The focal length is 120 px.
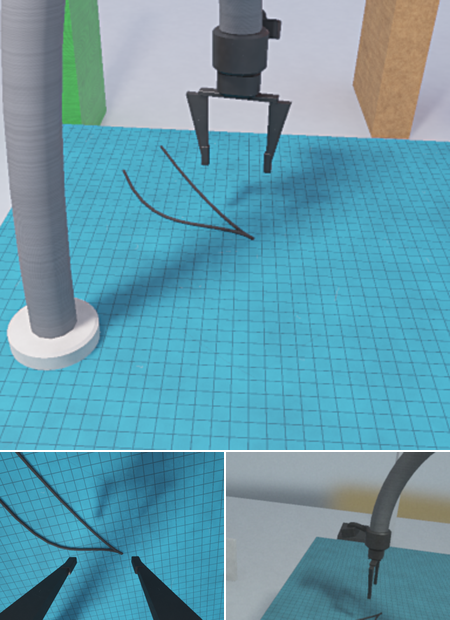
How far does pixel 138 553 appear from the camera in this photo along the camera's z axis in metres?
0.246

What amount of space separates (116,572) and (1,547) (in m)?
0.232

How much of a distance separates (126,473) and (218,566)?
27.5cm

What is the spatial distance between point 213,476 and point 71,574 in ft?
1.047

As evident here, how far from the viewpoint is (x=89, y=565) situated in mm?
252

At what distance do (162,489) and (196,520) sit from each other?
0.089 meters

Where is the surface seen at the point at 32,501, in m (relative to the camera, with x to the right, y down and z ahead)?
(-0.138, -0.060, 0.210)

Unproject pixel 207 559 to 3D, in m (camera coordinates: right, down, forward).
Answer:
(0.202, 0.050, 0.255)

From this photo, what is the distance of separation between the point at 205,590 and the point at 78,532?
31.2cm

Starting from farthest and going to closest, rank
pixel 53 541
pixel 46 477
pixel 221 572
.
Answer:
pixel 221 572 → pixel 53 541 → pixel 46 477

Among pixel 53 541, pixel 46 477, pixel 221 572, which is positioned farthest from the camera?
pixel 221 572

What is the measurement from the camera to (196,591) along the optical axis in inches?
11.04

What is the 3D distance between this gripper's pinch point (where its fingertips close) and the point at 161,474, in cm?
16.9

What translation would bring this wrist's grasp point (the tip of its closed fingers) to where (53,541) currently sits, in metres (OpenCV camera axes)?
(-0.103, -0.019, 0.078)

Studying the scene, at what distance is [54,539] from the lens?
9.14 inches

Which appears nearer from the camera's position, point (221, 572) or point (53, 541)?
point (53, 541)

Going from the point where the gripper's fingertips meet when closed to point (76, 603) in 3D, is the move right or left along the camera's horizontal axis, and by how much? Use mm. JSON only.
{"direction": "left", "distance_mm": 72}

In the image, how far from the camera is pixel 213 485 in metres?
0.211

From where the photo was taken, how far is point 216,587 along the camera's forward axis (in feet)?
0.911

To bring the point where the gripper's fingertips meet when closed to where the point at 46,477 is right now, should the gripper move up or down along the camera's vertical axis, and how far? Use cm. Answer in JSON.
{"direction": "up", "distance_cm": 12.6}

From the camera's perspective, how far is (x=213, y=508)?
0.222 metres

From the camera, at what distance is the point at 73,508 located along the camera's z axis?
0.708 ft

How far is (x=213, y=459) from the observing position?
0.650ft

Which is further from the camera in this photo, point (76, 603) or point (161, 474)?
point (76, 603)

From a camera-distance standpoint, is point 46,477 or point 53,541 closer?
point 46,477

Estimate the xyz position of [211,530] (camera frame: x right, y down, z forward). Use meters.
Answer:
(0.194, -0.010, 0.236)

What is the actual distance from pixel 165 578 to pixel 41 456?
1.070ft
